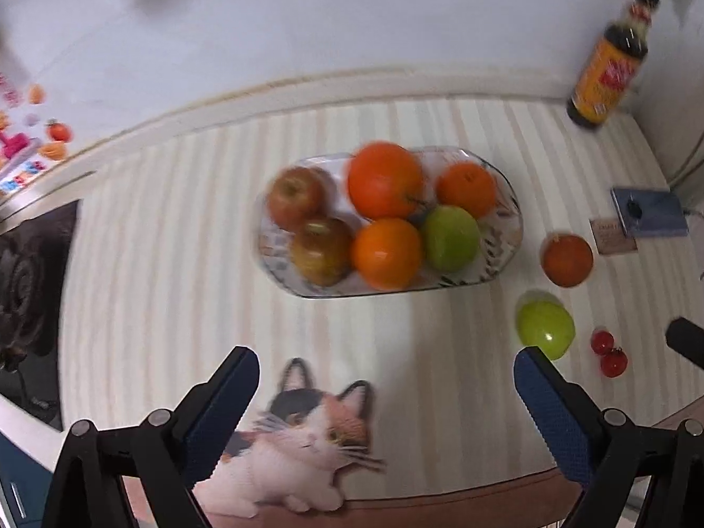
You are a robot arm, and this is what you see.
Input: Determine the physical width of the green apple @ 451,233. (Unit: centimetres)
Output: Roughly 5.1 cm.
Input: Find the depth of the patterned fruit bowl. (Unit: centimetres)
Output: Roughly 32.4 cm.
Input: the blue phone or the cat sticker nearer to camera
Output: The cat sticker.
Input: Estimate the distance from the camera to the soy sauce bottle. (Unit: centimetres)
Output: Roughly 25.3 cm.
